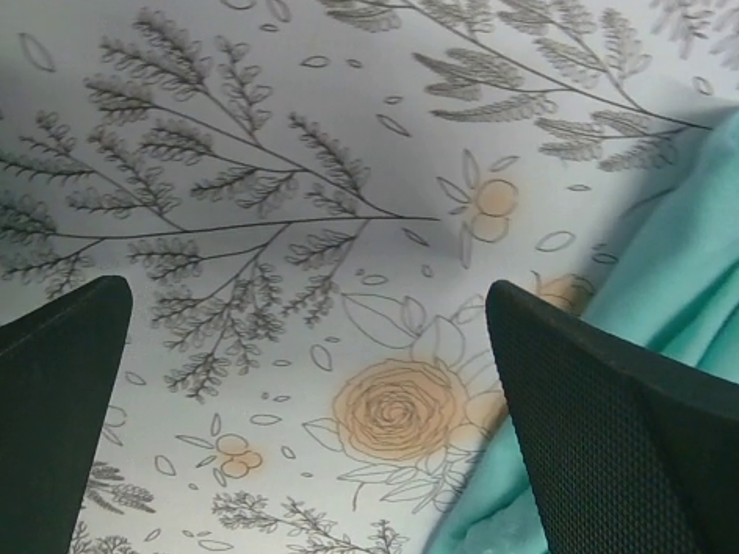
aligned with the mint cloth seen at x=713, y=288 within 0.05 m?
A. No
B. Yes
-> A
